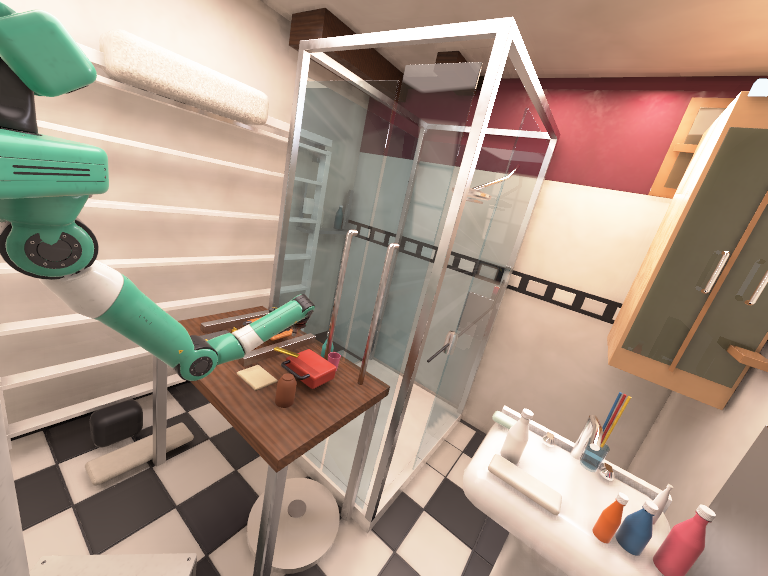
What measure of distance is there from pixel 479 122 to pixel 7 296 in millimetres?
2185

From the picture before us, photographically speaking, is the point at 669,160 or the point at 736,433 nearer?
the point at 736,433

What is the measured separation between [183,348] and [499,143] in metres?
2.25

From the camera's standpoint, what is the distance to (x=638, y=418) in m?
1.91

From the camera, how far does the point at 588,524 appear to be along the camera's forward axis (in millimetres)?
833

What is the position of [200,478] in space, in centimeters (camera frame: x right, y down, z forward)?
(-97.7, 101.4, 164.5)

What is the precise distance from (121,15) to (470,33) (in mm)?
1597

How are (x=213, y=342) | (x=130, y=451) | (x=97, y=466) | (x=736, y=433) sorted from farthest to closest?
(x=130, y=451) > (x=97, y=466) > (x=736, y=433) > (x=213, y=342)

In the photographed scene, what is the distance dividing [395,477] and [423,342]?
1042 mm

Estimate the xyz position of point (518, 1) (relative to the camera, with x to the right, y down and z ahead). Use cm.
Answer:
(59.1, -125.8, 135.7)

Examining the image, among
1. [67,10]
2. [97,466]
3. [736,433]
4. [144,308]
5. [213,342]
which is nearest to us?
[144,308]

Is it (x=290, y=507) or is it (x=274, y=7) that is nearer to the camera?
(x=290, y=507)

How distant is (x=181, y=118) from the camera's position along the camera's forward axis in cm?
172.6

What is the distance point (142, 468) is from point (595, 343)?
8.945 ft

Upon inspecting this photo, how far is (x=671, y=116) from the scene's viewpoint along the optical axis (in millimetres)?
1669

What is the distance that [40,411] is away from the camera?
167.3 cm

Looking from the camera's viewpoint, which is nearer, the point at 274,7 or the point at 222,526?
the point at 222,526

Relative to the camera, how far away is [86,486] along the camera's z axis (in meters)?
1.49

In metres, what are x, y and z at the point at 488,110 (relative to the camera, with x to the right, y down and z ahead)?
(0.344, -0.585, 1.017)

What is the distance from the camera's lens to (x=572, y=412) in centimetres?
211.3

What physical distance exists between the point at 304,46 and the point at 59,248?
1400mm

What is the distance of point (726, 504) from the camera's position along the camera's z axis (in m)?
0.79

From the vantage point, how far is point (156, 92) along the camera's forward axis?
57.43 inches
